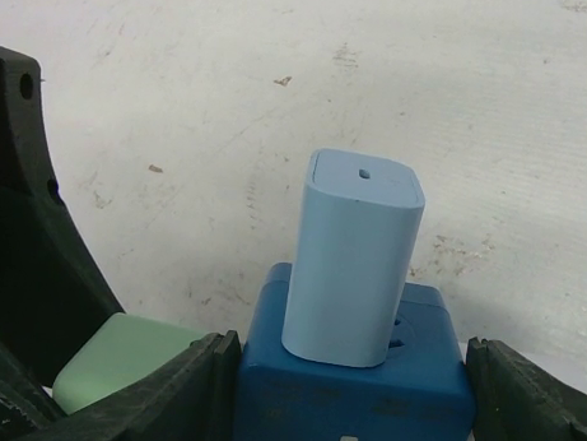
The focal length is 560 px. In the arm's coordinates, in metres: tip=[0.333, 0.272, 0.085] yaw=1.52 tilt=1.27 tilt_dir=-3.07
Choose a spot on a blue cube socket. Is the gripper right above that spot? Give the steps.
Blue cube socket: pixel (348, 433)
Where the gripper would land: (353, 348)
Gap right in the image ~ 0.001 m
Gap up in the image ~ -0.023 m
Image right, in the arm's axes = (cos(yaw), sin(yaw)) = (cos(1.52), sin(1.52)) = (0.051, 0.999)
Image up, in the arm's axes = (-sin(yaw), cos(yaw)) = (-0.999, 0.051)
Move = gap right * image right + gap up * image up = 0.001 * (0.051, 0.999) + (-0.023) * (-0.999, 0.051) = (0.023, 0.000) m
Target = tip + move = (0.333, 0.272) + (0.023, 0.000) = (0.356, 0.272) m
Distance to move = sqrt(0.023**2 + 0.000**2) = 0.023 m
Lined up (within 0.02 m)? 0.023 >= 0.02, so no
